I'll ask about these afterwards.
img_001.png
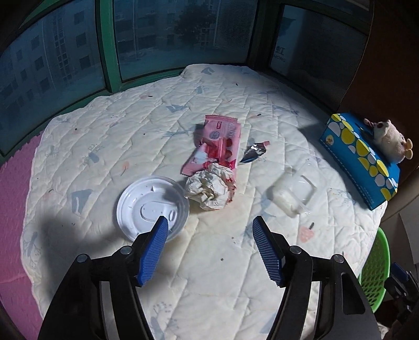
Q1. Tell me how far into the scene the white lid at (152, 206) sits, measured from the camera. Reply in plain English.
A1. About 8.0 inches from the camera.

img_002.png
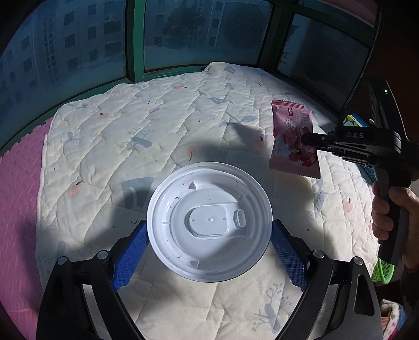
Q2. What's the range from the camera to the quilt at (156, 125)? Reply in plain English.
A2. Around 10.4 inches.

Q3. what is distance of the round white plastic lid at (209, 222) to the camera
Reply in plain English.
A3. About 4.5 inches from the camera.

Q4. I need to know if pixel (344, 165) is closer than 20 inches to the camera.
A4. Yes.

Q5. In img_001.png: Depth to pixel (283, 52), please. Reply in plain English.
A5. Roughly 20.5 inches from the viewpoint.

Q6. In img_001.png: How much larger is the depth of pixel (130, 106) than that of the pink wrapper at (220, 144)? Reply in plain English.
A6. Close to 3.7 inches.

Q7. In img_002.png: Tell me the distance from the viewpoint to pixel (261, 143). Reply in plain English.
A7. Maybe 10.7 inches.

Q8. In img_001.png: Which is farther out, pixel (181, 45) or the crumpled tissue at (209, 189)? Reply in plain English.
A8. Farther: pixel (181, 45)

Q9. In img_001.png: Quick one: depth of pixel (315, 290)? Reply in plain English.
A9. I'd say 5.6 inches.

